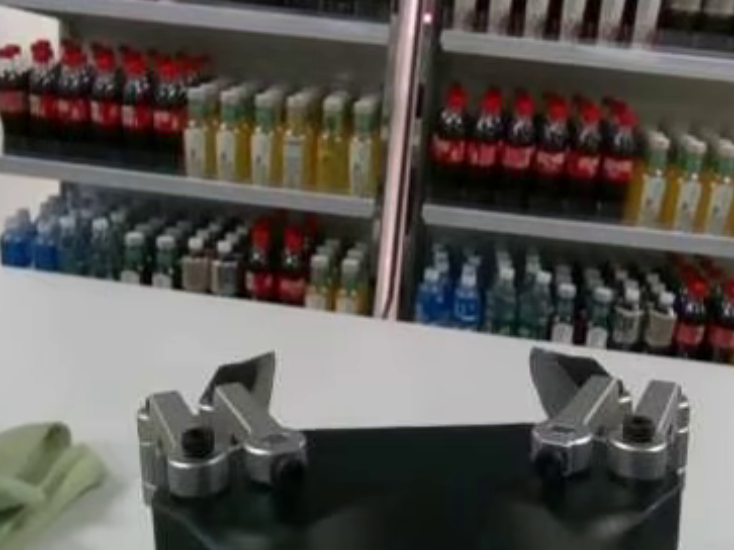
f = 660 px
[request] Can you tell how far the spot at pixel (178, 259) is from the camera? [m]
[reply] ~1.544 m.
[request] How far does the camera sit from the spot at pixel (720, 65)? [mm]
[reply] ~1228 mm.
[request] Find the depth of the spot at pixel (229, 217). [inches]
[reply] ~66.7 in.
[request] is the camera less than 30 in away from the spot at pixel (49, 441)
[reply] Yes.
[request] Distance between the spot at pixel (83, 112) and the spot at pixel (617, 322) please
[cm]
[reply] ~122.5 cm.
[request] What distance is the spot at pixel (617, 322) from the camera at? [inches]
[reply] ~54.0 in.
